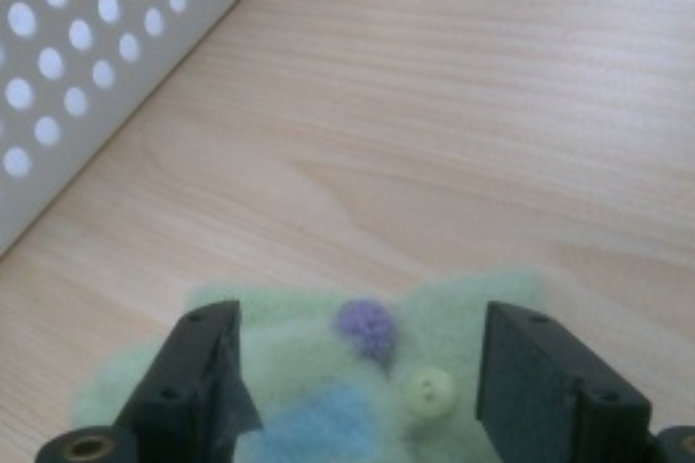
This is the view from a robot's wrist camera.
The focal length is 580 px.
* **the purple bobble @ <366, 325> depth from viewpoint (inches):** 5.2
* **the purple bobble @ <366, 325> real width (inches):** 0.5
